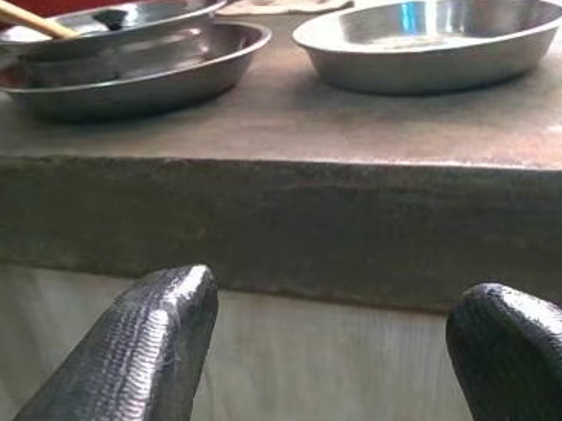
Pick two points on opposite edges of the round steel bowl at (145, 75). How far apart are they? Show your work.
Real size ~ 14.3 cm
Edge pixels: (16, 101), (252, 55)
Size in the image = sqrt((252 - 16)**2 + (101 - 55)**2) = 240 px
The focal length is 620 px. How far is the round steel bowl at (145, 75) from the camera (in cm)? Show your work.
Distance = focal length * real size / size in the image = 620 * 14.3 / 240 = 36.9 cm
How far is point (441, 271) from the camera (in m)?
0.280
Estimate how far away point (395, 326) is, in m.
0.331
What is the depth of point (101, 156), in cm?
32.2
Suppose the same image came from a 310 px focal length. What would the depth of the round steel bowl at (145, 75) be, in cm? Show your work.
Distance = focal length * real size / size in the image = 310 * 14.3 / 240 = 18.5 cm
